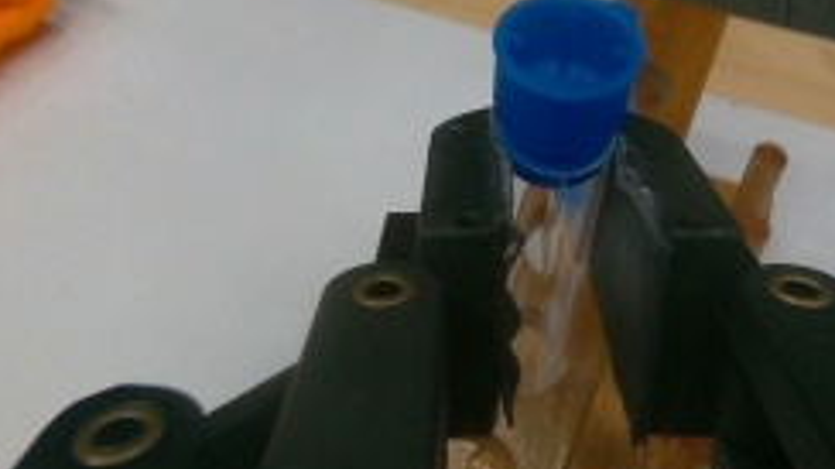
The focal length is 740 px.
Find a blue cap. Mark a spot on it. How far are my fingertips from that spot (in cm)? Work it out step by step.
Where the fingertips would meet: at (532, 192), depth ≈ 11.2 cm
Blue cap: at (569, 35), depth ≈ 7.5 cm
Forward = object depth - fingertip depth = 7.5 - 11.2 = -3.7 cm
Right of the fingertips ≈ 0.1 cm
Down from the fingertips ≈ -1.9 cm
Distance = sqrt(forward^2 + right^2 + down^2) = sqrt((-3.7)^2 + 0.1^2 + (-1.9)^2) = 4.2 cm
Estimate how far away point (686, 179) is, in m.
0.08
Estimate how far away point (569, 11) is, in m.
0.07
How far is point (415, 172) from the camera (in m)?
0.30
